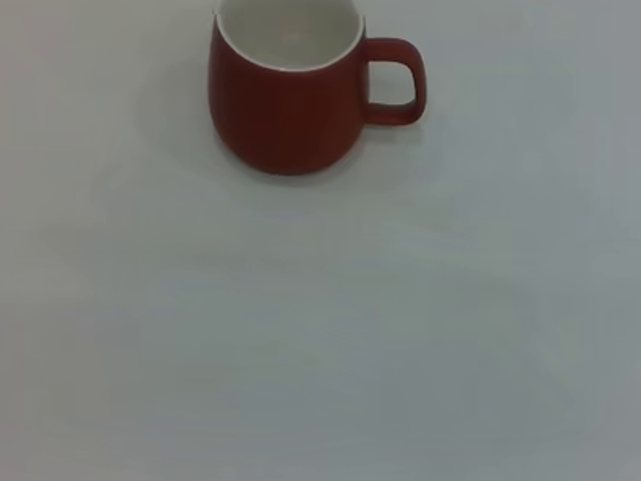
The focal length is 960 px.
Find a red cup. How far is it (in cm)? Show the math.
Location: (293, 54)
Opposite edges: (210, 111), (364, 33)
Apparent size = √((364 - 210)² + (111 - 33)²) = 173 px
Real size ≈ 10.3 cm
Depth = focal length × real size / apparent size = 960 × 10.3 / 173 = 57.2 cm
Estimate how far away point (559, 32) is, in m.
0.649
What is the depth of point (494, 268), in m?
0.554
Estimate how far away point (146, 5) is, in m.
0.628
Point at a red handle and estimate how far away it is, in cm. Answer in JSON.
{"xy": [396, 51], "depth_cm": 55.4}
